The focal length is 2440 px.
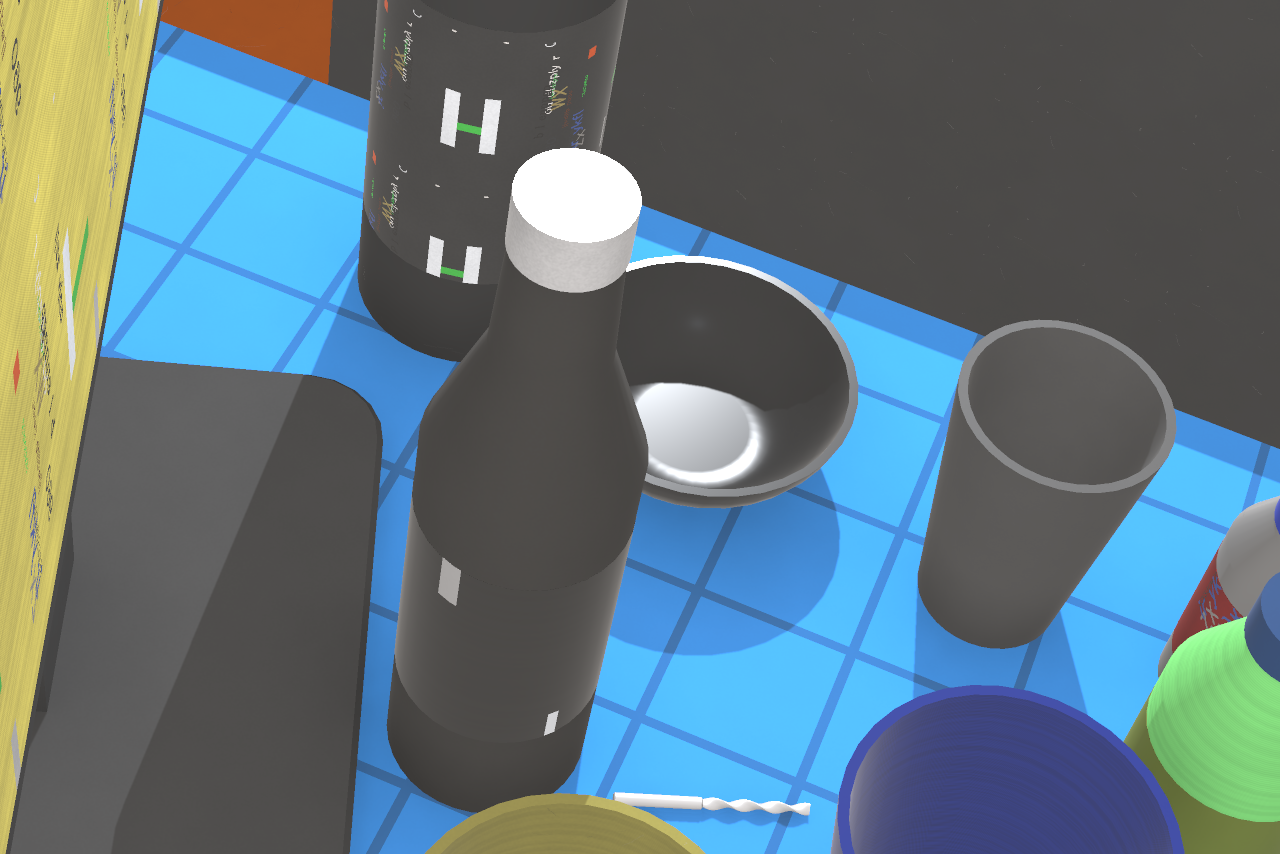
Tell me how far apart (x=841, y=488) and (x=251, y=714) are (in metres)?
0.22

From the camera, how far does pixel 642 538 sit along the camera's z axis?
79.0 cm

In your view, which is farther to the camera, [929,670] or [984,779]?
[929,670]

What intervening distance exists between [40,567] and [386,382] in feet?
0.79

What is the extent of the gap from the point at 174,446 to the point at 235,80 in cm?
18.0

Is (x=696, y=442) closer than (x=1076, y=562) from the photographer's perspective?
No

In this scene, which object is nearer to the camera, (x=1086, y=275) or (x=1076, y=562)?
(x=1076, y=562)

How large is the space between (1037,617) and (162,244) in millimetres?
323

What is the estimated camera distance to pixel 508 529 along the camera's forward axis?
611 mm

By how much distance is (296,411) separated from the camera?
79.0 centimetres

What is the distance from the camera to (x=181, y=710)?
2.345 ft

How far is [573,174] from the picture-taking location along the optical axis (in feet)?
1.85

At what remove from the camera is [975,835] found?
0.68 meters

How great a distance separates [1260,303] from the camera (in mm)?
1236

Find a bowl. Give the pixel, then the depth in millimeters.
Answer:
(731, 380), 833 millimeters

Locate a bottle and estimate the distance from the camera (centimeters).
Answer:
(523, 504), 60.7 centimeters

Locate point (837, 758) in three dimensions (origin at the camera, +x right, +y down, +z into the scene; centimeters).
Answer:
(6.1, 10.2, 74.8)

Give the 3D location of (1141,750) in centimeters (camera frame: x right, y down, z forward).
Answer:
(13.8, 8.9, 66.9)

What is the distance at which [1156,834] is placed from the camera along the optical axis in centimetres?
62.9
